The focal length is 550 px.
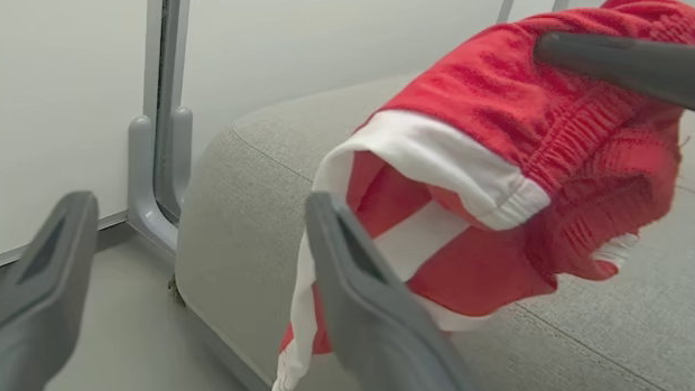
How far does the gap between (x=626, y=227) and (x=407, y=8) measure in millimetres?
1069

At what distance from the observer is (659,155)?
19.8cm

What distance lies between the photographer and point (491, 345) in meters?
0.398

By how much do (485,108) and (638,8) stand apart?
68 millimetres

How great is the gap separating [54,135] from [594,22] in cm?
65.1

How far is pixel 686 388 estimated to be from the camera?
360mm

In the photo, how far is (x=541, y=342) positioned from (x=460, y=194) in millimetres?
235

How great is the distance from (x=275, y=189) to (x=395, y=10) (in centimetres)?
77.1

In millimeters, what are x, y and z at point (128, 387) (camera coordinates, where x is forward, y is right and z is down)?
(642, -266, 238)

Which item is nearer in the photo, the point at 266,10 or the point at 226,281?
the point at 226,281

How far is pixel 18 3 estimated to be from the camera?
1.801ft

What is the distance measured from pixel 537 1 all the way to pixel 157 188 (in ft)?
3.652

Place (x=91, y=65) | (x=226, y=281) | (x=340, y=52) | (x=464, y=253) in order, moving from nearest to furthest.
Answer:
(x=464, y=253) → (x=226, y=281) → (x=91, y=65) → (x=340, y=52)

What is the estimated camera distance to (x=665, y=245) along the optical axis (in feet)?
1.488

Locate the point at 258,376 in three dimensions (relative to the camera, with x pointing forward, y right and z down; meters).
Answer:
(0.570, -0.092, 0.189)

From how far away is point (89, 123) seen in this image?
69.7cm

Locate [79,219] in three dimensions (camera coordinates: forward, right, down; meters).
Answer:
(0.086, -0.045, 0.004)

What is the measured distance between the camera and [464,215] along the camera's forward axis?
0.642 feet

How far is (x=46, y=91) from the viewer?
62.5 centimetres

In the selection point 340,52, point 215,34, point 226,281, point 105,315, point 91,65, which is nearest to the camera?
point 226,281

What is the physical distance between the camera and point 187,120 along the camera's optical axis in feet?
2.756

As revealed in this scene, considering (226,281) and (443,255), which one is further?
(226,281)

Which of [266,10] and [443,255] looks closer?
[443,255]
